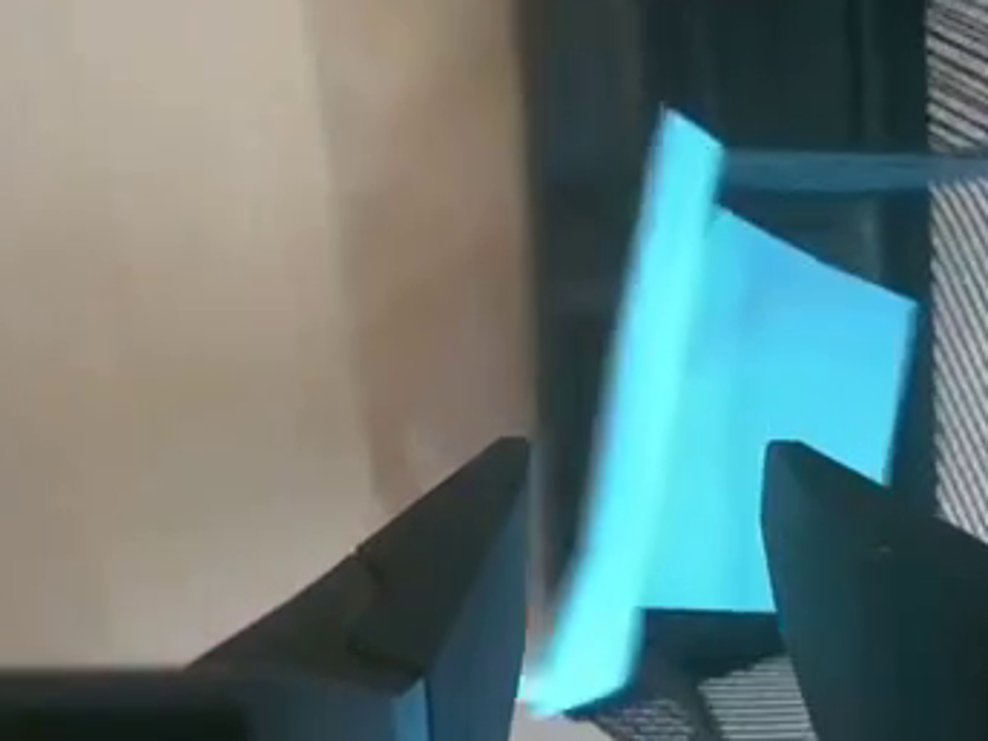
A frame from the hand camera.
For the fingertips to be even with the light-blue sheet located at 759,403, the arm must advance 89 millimetres.
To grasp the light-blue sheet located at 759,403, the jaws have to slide right.
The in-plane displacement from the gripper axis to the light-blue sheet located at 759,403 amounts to 30 millimetres right and 29 millimetres down.
